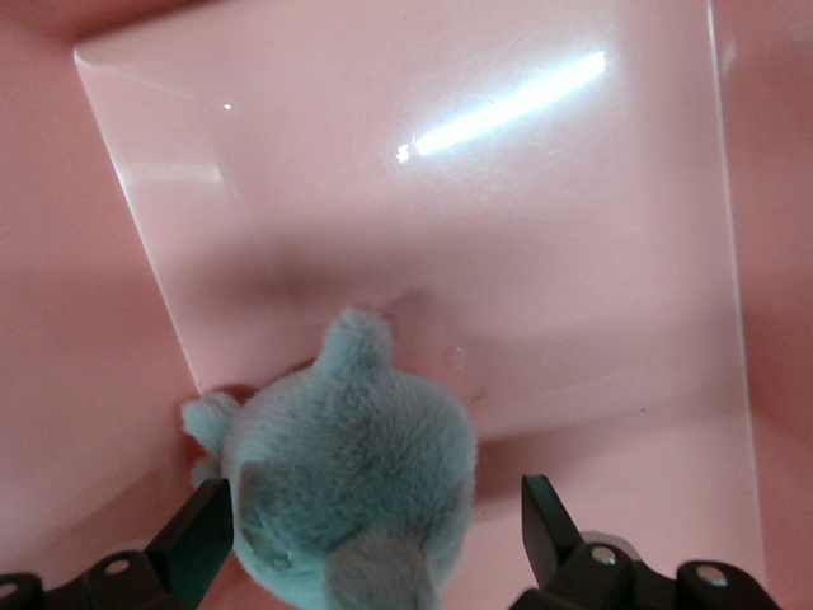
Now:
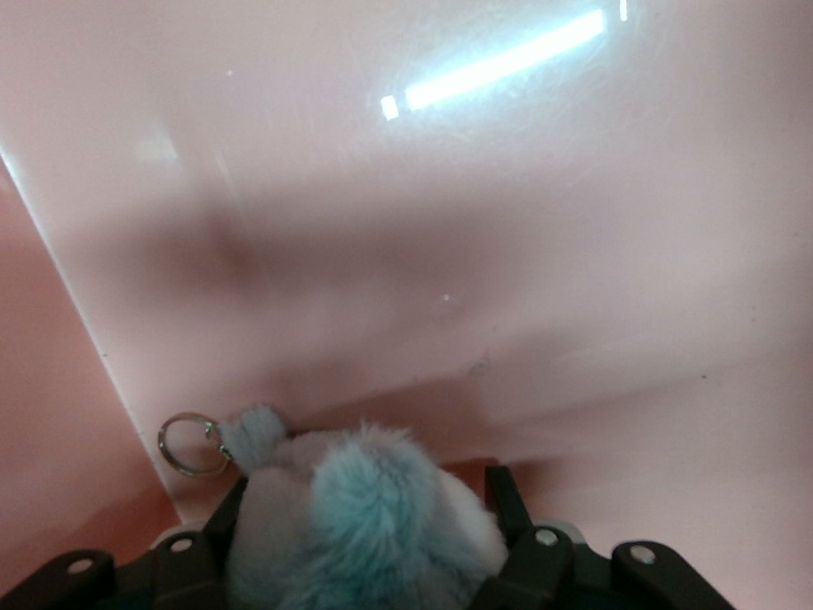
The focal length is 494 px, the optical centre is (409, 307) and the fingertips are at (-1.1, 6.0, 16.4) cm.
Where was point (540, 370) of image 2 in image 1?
[523, 403]
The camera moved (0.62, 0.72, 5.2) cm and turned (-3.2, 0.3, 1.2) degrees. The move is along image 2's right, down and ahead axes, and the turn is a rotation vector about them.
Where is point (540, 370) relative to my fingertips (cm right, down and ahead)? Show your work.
Same point in image 1: (523, 403)
Lens distortion: small
Without the rotation = (523, 403) rotated by (3.2, -0.3, -1.2) degrees = (521, 372)
Parallax in x = 521 - 540 = -19 px
Pixels from centre = 521 - 409 = 112 px
Depth = (focal length · move right - pixels from centre · move ahead) / parallax = (494 · 0.62 - 112 · 5.2) / (-19) = (306.28 - 582.4) / (-19) = -276.12 / (-19) = 14.5 cm
Right of the camera = (x - centre x) · depth / focal length = (540 - 409) · 14.5 / 494 = 3.8 cm
Down from the camera = (y - centre y) · depth / focal length = (370 - 307) · 14.5 / 494 = 1.8 cm
From the fingertips = (right, down, depth) - fingertips = (3.8, 1.8, 14.5) - (-1.1, 6.0, 16.4) = (4.9, -4.2, -1.9) cm
Between the fingers? no
